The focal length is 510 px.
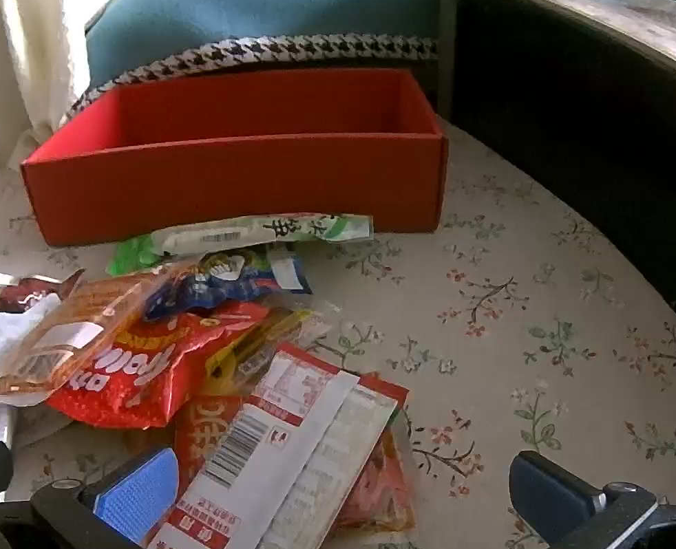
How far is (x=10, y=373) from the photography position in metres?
0.19

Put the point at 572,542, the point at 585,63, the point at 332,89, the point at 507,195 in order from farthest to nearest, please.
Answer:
the point at 332,89
the point at 507,195
the point at 585,63
the point at 572,542

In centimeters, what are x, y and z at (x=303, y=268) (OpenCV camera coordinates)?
(-2.1, -0.4, 31.4)

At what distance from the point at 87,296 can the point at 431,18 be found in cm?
43.5

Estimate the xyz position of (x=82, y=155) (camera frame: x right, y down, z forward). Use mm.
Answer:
(-166, -82, 301)

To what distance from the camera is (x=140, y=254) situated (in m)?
0.31

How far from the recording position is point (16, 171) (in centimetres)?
46.2

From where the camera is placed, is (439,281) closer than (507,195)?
Yes

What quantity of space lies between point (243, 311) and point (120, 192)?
0.14 m

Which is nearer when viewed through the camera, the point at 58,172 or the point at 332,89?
the point at 58,172

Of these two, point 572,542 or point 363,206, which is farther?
point 363,206

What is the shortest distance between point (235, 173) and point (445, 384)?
0.589 ft

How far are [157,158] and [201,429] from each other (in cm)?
17.9

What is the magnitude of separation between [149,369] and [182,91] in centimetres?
32.9

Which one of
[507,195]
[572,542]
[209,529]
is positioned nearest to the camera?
[572,542]

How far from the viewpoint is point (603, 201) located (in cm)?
33.0

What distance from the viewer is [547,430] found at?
22.1cm

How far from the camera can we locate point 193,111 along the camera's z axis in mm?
464

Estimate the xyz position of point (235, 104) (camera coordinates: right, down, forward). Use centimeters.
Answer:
(-9.6, -16.2, 46.2)

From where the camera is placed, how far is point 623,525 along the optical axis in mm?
67

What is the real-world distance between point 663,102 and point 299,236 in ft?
0.74

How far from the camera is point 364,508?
190mm

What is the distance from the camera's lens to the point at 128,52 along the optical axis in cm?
42.8
